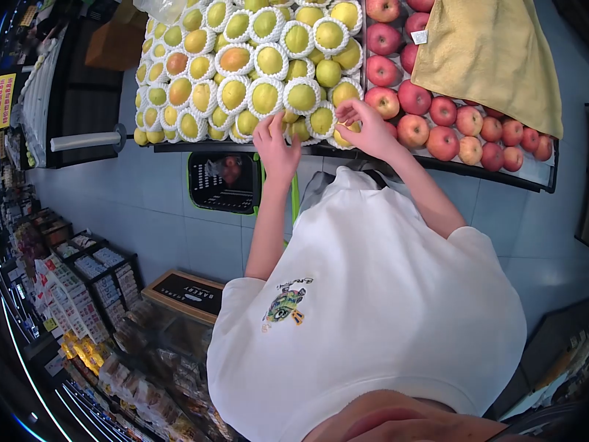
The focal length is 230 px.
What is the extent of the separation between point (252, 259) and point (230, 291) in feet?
0.301

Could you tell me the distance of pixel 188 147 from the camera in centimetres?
77.1

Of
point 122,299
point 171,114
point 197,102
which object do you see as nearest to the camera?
point 197,102

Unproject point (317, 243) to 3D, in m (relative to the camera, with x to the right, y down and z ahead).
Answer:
(0.037, 0.035, 0.358)

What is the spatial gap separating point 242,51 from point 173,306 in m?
1.673

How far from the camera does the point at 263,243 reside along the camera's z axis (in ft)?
1.566

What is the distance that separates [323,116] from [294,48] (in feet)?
0.567

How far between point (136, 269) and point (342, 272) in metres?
2.768

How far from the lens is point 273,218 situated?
0.478 metres

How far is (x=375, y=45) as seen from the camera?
1.153 feet

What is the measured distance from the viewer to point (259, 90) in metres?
0.429

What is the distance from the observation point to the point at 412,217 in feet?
1.281

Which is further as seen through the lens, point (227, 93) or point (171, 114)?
point (171, 114)

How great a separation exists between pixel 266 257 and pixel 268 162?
197 millimetres

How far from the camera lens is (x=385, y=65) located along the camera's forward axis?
0.371 m

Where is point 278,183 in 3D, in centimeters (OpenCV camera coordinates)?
(-3.3, -7.8, 46.5)

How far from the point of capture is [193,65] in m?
0.426

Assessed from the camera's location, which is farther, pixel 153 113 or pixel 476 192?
pixel 476 192

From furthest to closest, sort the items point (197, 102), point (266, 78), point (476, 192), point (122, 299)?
point (122, 299), point (476, 192), point (197, 102), point (266, 78)

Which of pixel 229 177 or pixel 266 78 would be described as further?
pixel 229 177

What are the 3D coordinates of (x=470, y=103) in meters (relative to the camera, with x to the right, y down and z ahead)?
(0.460, -0.295, 0.396)

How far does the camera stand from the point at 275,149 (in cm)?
43.6

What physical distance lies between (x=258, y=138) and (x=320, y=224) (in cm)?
21.2
